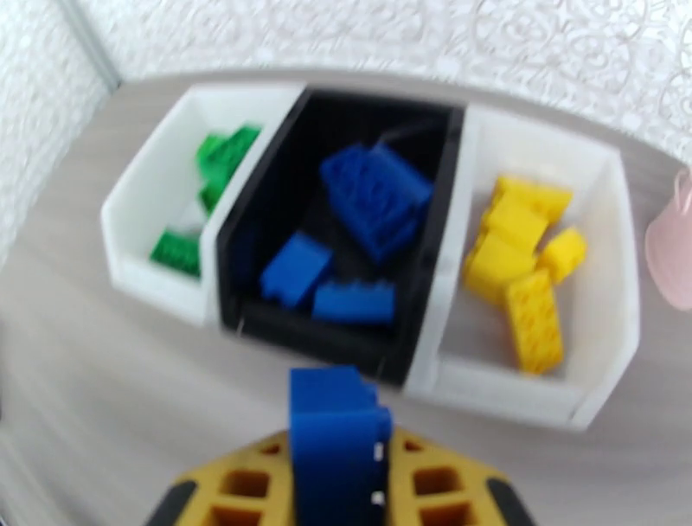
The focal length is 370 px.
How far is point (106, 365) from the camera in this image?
0.840 feet

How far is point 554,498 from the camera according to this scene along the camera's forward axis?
166 mm

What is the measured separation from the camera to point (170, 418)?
23.0 centimetres

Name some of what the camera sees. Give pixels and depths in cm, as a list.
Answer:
- blue brick [333, 415]: 6.7 cm
- black bin [259, 198]: 21.8 cm

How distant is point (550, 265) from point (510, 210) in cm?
4.8

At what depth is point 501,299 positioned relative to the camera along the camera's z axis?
0.22 metres

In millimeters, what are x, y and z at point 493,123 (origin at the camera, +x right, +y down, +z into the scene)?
(100, -95, 210)

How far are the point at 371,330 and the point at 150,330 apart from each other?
0.18 metres

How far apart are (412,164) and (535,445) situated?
0.728ft

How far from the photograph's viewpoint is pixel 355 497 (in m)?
0.07

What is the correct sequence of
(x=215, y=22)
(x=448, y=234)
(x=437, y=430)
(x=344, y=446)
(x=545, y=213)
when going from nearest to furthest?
(x=344, y=446) → (x=448, y=234) → (x=437, y=430) → (x=545, y=213) → (x=215, y=22)

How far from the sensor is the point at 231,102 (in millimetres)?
276

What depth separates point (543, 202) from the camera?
228 mm

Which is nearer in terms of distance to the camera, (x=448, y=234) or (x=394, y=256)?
(x=448, y=234)

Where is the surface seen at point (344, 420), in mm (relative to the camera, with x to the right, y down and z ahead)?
(0, 30, 67)

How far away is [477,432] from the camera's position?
0.20 meters

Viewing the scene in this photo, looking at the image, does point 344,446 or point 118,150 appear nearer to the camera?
point 344,446

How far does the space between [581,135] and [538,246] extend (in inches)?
6.68
